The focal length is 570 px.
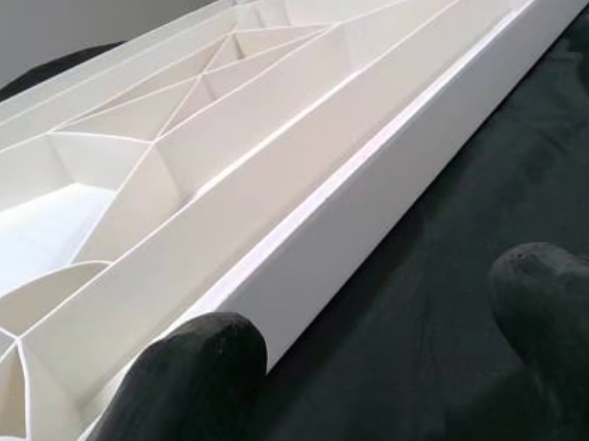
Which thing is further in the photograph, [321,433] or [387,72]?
[387,72]

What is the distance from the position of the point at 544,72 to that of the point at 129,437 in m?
0.291

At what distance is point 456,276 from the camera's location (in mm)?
179

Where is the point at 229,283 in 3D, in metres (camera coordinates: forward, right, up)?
(0.147, -0.016, -0.016)

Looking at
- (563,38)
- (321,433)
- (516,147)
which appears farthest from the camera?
(563,38)

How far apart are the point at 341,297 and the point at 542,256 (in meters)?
0.098

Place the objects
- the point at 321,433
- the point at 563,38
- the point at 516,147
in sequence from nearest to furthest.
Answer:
the point at 321,433, the point at 516,147, the point at 563,38

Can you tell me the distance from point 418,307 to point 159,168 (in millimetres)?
122

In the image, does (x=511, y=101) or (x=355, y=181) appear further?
(x=511, y=101)

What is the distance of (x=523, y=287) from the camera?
0.084 meters

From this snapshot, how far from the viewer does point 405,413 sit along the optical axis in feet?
0.461

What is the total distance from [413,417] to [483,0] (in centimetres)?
23.7

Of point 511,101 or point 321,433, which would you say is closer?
point 321,433

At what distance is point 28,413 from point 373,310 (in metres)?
0.098

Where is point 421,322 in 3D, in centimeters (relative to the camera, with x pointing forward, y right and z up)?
(16.6, 3.8, -3.1)

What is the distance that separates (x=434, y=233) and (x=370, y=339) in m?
0.054

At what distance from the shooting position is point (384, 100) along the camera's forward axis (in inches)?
9.20

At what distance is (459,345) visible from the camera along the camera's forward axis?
15.5 centimetres

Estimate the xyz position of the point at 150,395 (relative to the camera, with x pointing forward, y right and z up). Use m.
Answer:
(0.070, -0.018, -0.022)

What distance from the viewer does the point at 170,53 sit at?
439 mm

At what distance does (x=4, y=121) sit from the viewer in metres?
0.339

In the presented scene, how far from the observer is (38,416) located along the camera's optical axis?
12.4cm

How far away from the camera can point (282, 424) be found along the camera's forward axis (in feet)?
0.481
